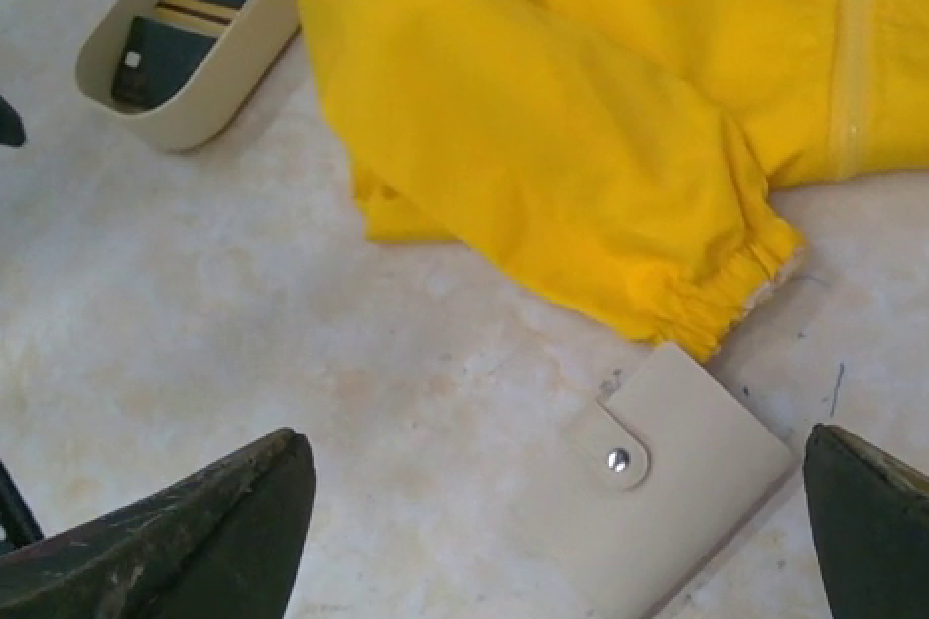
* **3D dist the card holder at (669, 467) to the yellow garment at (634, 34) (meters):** 0.223
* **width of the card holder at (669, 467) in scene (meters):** 0.101
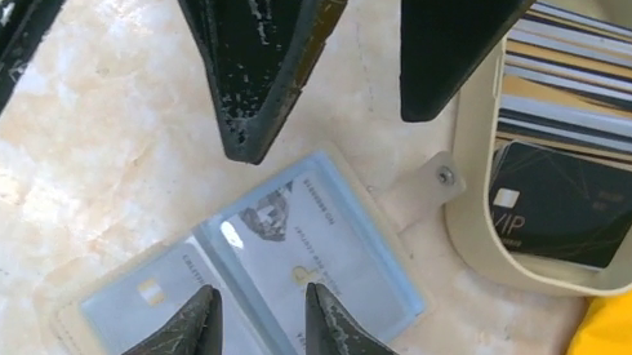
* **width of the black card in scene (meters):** 0.053
